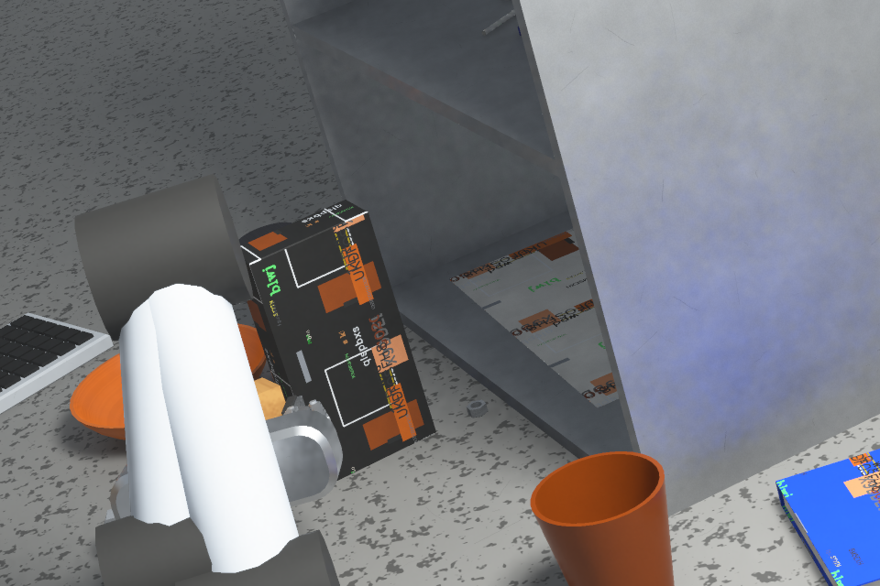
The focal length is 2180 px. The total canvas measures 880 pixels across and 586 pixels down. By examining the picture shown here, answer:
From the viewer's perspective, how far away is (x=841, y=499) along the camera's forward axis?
1296 mm

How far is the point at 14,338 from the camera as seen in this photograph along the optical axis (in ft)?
6.181

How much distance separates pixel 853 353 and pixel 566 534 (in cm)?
26.4

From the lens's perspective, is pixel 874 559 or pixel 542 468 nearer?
pixel 874 559

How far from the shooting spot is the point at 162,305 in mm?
1160

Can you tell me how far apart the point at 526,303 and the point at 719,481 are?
34.2cm

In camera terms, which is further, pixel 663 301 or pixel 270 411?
pixel 270 411

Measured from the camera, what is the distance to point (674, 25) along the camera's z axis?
1.269 meters

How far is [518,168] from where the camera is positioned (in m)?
1.793

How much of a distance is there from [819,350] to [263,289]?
37.0cm

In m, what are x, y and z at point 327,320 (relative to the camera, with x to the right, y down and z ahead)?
(-0.077, 0.018, 1.490)

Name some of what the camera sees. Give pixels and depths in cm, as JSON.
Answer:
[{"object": "box", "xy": [338, 331], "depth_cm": 149.6}]

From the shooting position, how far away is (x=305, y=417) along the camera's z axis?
1.309 metres

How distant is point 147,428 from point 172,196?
0.125 meters

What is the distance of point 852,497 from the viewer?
1.295 m

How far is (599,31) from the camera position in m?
1.251

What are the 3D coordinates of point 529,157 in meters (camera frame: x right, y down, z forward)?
(0.054, -0.081, 1.316)

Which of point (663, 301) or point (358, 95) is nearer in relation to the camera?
point (663, 301)
